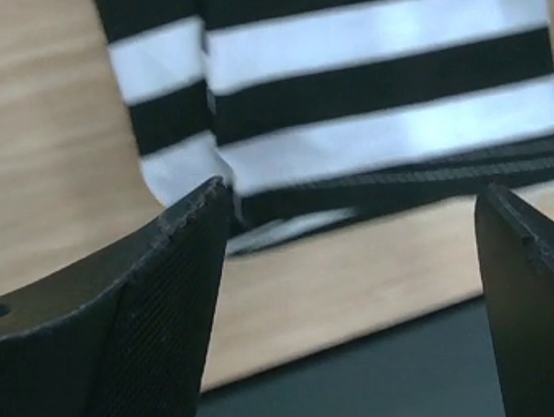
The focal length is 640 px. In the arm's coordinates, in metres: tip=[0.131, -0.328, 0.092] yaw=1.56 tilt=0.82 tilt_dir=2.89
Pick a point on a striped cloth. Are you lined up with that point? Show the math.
Striped cloth: pixel (370, 8)
Going straight down, the gripper lands at: (309, 161)
Offset right in the picture: about 0.021 m
Offset up in the picture: about 0.051 m
Picture right, in the arm's axes = (cos(yaw), sin(yaw)) = (cos(1.56), sin(1.56)) = (0.011, 1.000)
Picture up, in the arm's axes = (-sin(yaw), cos(yaw)) = (-1.000, 0.011)
Move = offset right * picture right + offset up * picture up = 0.021 * (0.011, 1.000) + 0.051 * (-1.000, 0.011) = (-0.051, 0.022) m
New position = tip + move = (0.131, -0.328) + (-0.051, 0.022) = (0.080, -0.306) m
Distance to move = sqrt((-0.051)^2 + 0.022^2) = 0.056 m
Lined up (within 0.02 m)? 0.056 >= 0.02, so no
